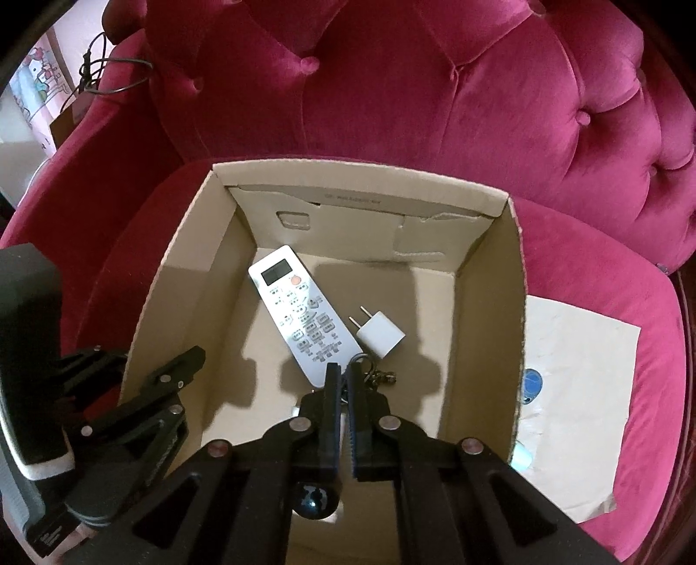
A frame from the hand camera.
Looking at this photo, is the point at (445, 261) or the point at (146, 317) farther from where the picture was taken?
The point at (445, 261) is further.
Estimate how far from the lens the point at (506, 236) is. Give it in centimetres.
I'd estimate 14 centimeters.
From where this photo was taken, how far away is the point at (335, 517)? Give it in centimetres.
Looks like 17 centimeters.
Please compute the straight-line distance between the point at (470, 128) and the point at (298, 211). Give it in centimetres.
Roughly 23 centimeters in a straight line.
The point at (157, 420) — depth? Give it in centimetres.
10 centimeters.
